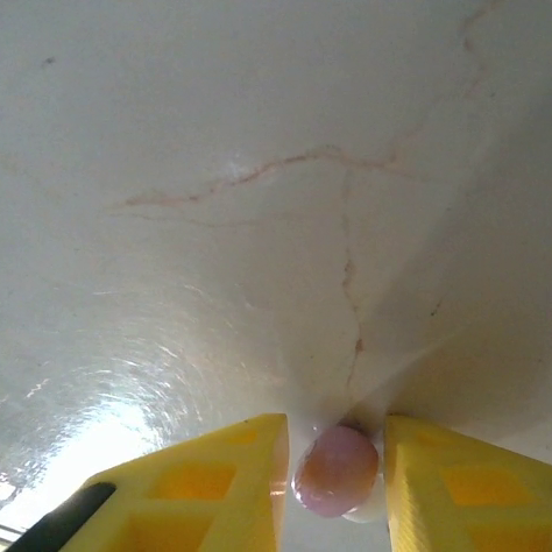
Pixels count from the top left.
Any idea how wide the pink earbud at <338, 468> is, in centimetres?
That'd be about 1.6 cm.
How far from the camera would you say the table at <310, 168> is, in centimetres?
Estimated at 5.9 cm.
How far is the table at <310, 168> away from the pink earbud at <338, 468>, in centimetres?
5.9 cm
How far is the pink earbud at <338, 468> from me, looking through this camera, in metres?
Close to 0.088 m.
